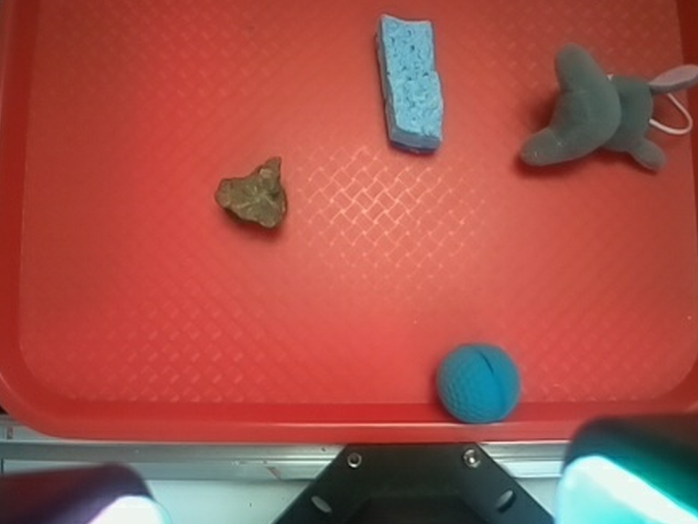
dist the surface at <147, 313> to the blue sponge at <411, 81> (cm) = 18.5
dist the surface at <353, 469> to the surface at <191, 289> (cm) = 12.8
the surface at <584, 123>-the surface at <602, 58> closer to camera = surface at <584, 123>
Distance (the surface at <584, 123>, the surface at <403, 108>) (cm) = 8.9
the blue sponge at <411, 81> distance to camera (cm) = 28.0
